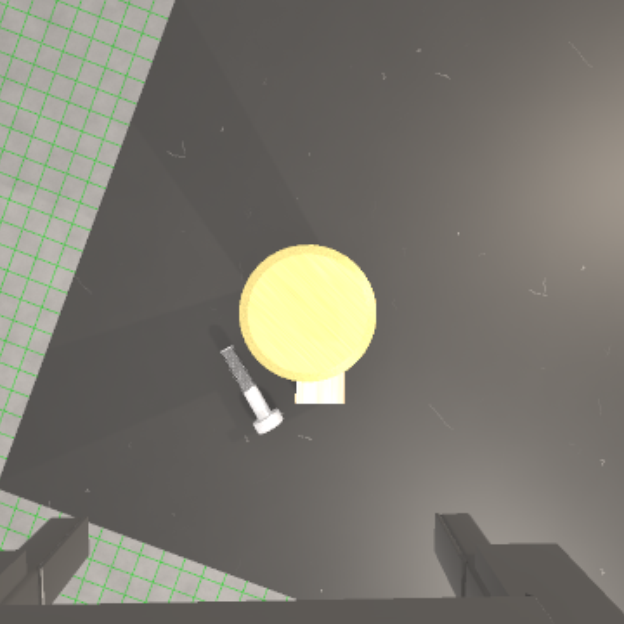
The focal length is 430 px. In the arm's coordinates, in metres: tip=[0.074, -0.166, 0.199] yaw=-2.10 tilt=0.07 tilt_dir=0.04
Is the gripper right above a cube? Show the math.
Cube: pixel (321, 390)
Going straight down, the gripper lands at: (295, 399)
Error right in the picture ≈ 0.017 m
Error up in the picture ≈ 0.012 m
Picture right, in the arm's axes = (cos(yaw), sin(yaw)) = (cos(-2.10), sin(-2.10)) = (-0.505, -0.863)
Picture up, in the arm's axes = (-sin(yaw), cos(yaw)) = (0.863, -0.505)
Move = error right × picture right + error up × picture up = 0.017 × (-0.505, -0.863) + 0.012 × (0.863, -0.505) = (0.002, -0.021) m
Goal = tip + move = (0.074, -0.166) + (0.002, -0.021) = (0.076, -0.187) m
Length of the move = √(0.002² + (-0.021)²) = 0.021 m
Lined up (within 0.02 m)? 0.021 ≥ 0.02, so no
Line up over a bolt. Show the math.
Bolt: pixel (252, 394)
Going straight down, the gripper lands at: (295, 399)
Error right in the picture ≈ -0.028 m
Error up in the picture ≈ 0.007 m
Picture right, in the arm's axes = (cos(yaw), sin(yaw)) = (cos(-2.10), sin(-2.10)) = (-0.505, -0.863)
Picture up, in the arm's axes = (-sin(yaw), cos(yaw)) = (0.863, -0.505)
Move = error right × picture right + error up × picture up = -0.028 × (-0.505, -0.863) + 0.007 × (0.863, -0.505) = (0.020, 0.021) m
Goal = tip + move = (0.074, -0.166) + (0.020, 0.021) = (0.094, -0.145) m
Length of the move = √(0.020² + 0.021²) = 0.029 m
Lined up to begin with (within 0.02 m)? 0.029 ≥ 0.02, so no
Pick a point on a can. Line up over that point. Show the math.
Can: pixel (307, 312)
Going straight down, the gripper lands at: (295, 399)
Error right in the picture ≈ 0.011 m
Error up in the picture ≈ 0.063 m
Picture right, in the arm's axes = (cos(yaw), sin(yaw)) = (cos(-2.10), sin(-2.10)) = (-0.505, -0.863)
Picture up, in the arm's axes = (-sin(yaw), cos(yaw)) = (0.863, -0.505)
Move = error right × picture right + error up × picture up = 0.011 × (-0.505, -0.863) + 0.063 × (0.863, -0.505) = (0.049, -0.041) m
Goal = tip + move = (0.074, -0.166) + (0.049, -0.041) = (0.123, -0.207) m
Length of the move = √(0.049² + (-0.041)²) = 0.064 m
Lined up to begin with (within 0.02 m)? 0.064 ≥ 0.02, so no
